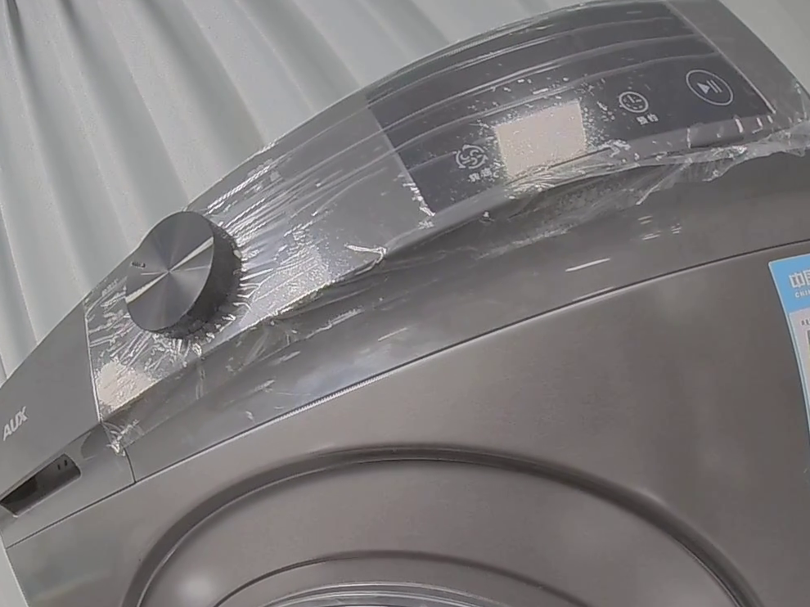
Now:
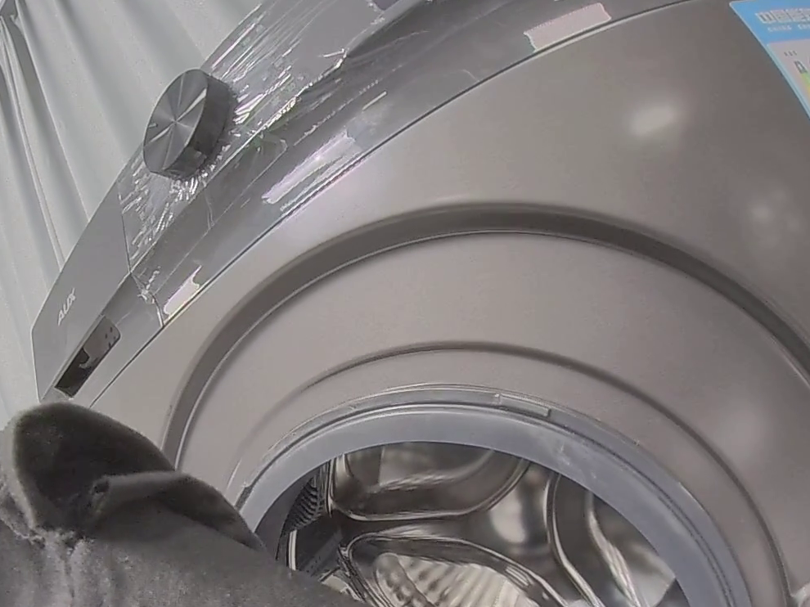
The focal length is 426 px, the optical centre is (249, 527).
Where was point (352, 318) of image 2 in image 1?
[342, 519]
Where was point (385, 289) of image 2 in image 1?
[380, 501]
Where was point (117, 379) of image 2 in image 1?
[73, 517]
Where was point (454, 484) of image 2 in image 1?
hidden
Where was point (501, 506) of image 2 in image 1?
hidden
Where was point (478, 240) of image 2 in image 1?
[478, 476]
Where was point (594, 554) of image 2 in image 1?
out of view
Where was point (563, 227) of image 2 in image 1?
[558, 478]
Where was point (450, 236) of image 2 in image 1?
[452, 467]
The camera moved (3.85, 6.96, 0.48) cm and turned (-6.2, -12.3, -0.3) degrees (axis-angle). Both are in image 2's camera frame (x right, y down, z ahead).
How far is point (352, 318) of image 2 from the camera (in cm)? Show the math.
Same point in image 1: (342, 519)
Lens distortion: too large to triangulate
Estimated depth ≈ 17.6 cm
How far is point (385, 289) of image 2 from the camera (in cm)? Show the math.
Same point in image 1: (380, 501)
Lens distortion: too large to triangulate
Estimated depth ≈ 15.9 cm
